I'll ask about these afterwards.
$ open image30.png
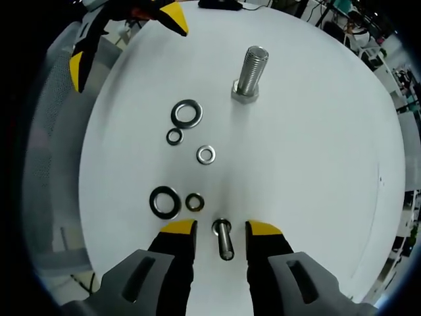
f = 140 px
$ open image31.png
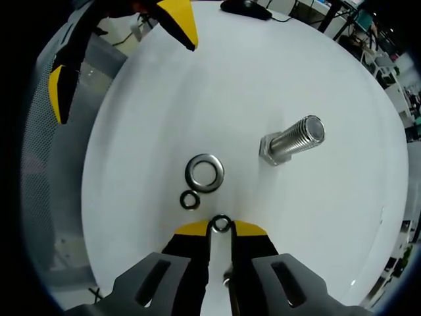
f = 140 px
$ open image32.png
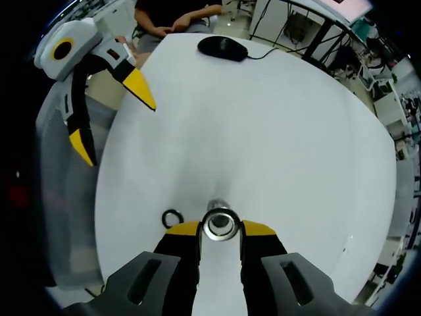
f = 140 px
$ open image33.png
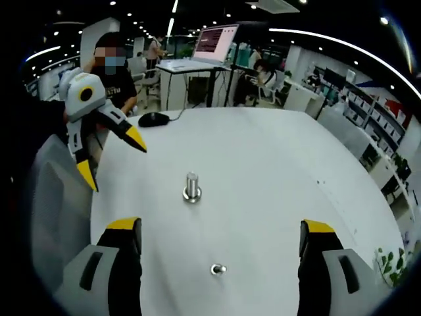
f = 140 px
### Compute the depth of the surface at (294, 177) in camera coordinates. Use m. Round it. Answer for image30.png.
0.14 m

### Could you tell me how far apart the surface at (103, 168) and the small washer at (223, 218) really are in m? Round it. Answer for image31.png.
0.15 m

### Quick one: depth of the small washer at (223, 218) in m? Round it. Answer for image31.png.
0.12 m

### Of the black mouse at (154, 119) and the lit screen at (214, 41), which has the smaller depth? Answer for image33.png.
the black mouse

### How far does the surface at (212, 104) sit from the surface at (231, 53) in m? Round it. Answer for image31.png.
0.09 m

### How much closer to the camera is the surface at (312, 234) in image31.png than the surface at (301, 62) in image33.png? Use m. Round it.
3.07 m

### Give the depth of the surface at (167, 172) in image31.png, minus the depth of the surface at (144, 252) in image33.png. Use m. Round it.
-0.04 m

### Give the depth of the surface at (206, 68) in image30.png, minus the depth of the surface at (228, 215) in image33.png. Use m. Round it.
-0.10 m

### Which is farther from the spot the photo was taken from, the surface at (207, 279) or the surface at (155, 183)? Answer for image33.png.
the surface at (155, 183)

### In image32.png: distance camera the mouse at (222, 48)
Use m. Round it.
0.22 m

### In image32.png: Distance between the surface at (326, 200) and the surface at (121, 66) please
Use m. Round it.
0.37 m

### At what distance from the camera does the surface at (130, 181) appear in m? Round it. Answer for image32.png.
0.20 m

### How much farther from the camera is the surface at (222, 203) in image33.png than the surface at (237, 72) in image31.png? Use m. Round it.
0.13 m

